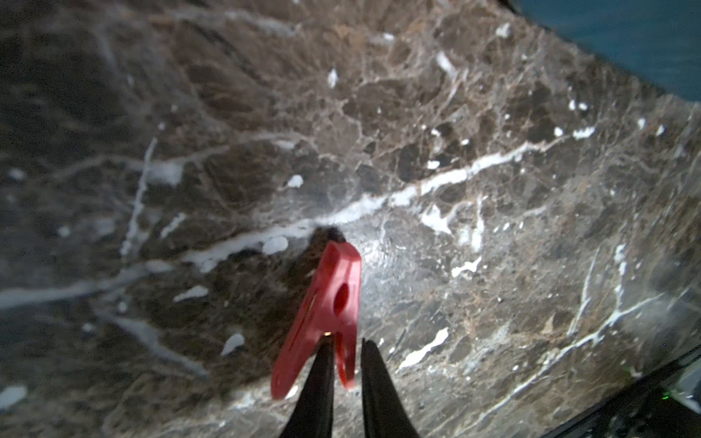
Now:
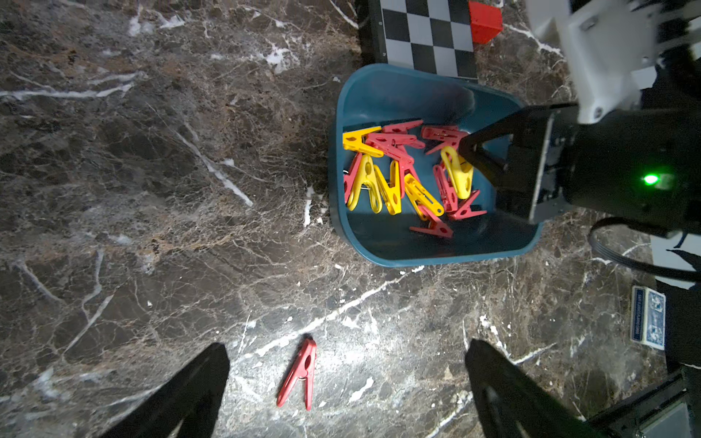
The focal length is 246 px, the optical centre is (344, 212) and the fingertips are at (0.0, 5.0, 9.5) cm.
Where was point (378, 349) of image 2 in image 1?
[471, 281]
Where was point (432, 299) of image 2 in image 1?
[579, 202]
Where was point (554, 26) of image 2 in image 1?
out of view
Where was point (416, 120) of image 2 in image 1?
out of view
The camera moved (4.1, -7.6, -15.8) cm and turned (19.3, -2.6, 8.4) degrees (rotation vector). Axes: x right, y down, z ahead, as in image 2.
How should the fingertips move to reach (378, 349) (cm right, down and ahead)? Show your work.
Same point in image 1: (471, 281)
Lens distortion: small
Corrected for the turn = (471, 281) rotated by (-19.3, 2.6, -8.4) degrees = (525, 361)
Parallax in x = 525 - 378 = 147 px
Pixels from centre = 525 - 344 = 181 px
Depth = (focal length × move right - pixels from centre × move ahead) / parallax = (246 × 4.1 - 181 × (-15.8)) / 147 = (1008.6 - (-2859.8)) / 147 = 3868.4 / 147 = 26.3 cm
Right of the camera ≈ 3.7 cm
Down from the camera ≈ 13.7 cm
From the fingertips = (right, down, depth) - fingertips = (3.7, 13.7, 26.3) - (0.0, 5.0, 9.5) = (3.7, 8.7, 16.8) cm
Would closing now pinch that exact spot? no
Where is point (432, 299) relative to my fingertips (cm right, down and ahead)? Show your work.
Same point in image 1: (579, 202)
Lens distortion: small
Corrected for the turn = (579, 202) rotated by (-19.3, 2.6, -8.4) degrees = (608, 250)
Parallax in x = 608 - 432 = 176 px
Pixels from centre = 608 - 344 = 264 px
Depth = (focal length × move right - pixels from centre × move ahead) / parallax = (246 × 4.1 - 264 × (-15.8)) / 176 = (1008.6 - (-4171.2)) / 176 = 5179.8 / 176 = 29.4 cm
Right of the camera ≈ 10.6 cm
Down from the camera ≈ 9.7 cm
From the fingertips = (right, down, depth) - fingertips = (10.6, 9.7, 29.4) - (0.0, 5.0, 9.5) = (10.6, 4.7, 19.9) cm
Would closing now pinch that exact spot? no
